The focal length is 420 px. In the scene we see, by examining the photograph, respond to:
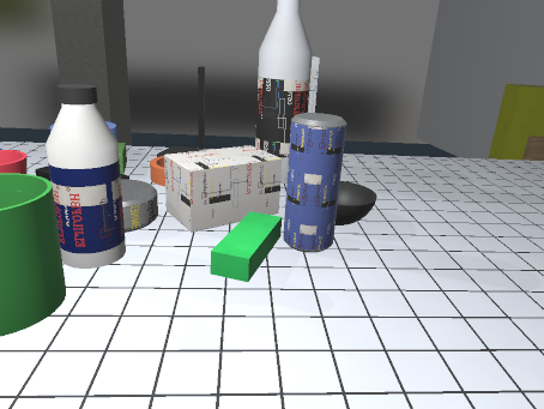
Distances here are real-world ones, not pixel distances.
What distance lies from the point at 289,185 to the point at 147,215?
161 mm

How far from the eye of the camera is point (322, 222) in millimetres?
419

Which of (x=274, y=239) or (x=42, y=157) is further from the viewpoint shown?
(x=42, y=157)

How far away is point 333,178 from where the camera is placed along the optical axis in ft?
1.333

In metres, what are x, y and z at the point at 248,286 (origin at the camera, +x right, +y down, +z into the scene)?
(-0.020, 0.071, 0.370)

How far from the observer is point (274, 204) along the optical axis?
517 millimetres

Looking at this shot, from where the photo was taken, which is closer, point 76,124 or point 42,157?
point 76,124

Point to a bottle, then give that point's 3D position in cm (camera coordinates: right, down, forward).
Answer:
(85,181), at (-15.5, -1.9, 35.4)

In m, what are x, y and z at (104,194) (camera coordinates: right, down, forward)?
(-0.144, -0.008, 0.367)

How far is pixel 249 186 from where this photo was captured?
48.6 centimetres

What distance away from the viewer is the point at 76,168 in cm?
34.8

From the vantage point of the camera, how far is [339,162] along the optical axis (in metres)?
0.406

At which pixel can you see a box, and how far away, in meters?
(221, 186), 0.464 meters

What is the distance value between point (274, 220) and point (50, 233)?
21.5cm

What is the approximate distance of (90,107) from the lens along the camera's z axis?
0.353 m

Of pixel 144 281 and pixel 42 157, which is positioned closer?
pixel 144 281

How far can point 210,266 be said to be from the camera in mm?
397

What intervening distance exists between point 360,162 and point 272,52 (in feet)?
0.940

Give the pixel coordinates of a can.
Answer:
(313,180)

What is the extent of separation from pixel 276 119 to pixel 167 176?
0.189 meters
